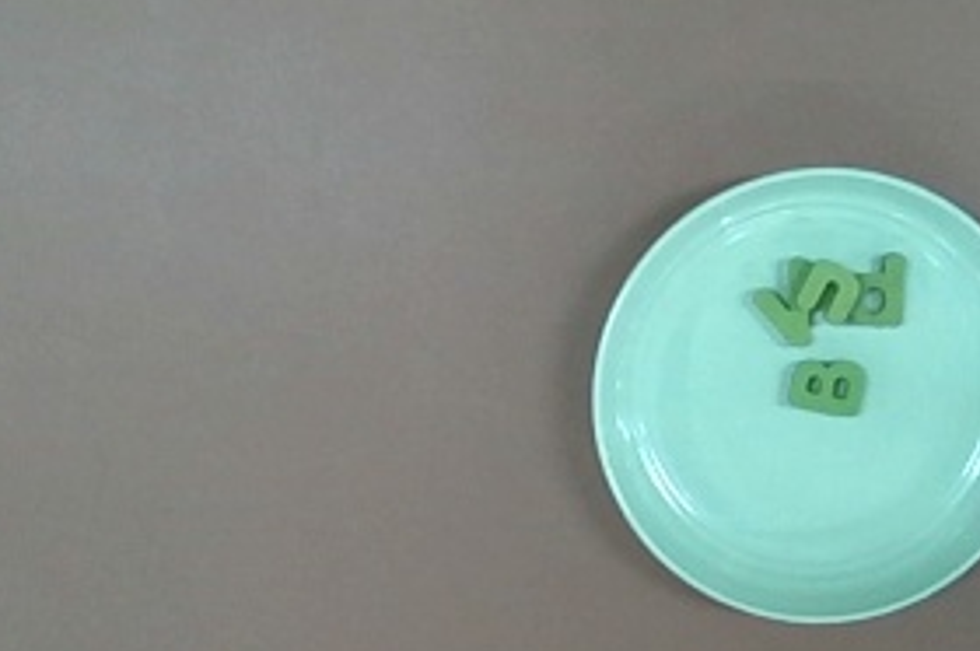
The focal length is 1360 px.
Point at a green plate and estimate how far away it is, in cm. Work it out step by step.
Position in the image: (803, 516)
Endpoints: (822, 169), (822, 621)
Apparent size = 621 - 169 = 452 px
True size ≈ 19.9 cm
Depth = focal length × true size / apparent size = 1360 × 19.9 / 452 = 59.9 cm
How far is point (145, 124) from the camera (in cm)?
60.9
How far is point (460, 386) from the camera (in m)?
0.623
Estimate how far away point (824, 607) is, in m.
0.609
